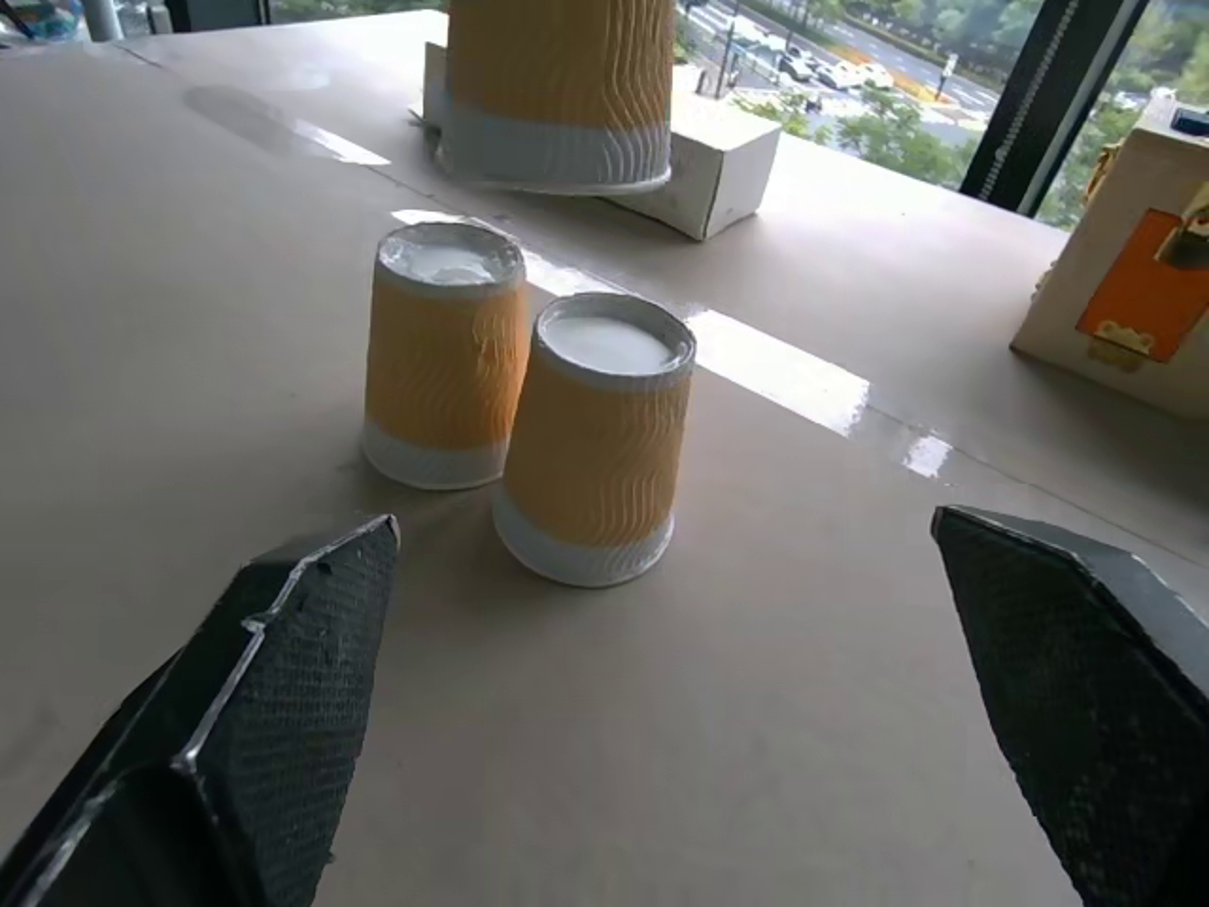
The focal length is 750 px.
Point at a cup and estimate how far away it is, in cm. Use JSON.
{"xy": [580, 509], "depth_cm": 25.1}
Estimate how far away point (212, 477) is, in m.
0.290
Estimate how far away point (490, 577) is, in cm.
26.5
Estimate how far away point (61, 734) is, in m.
0.207
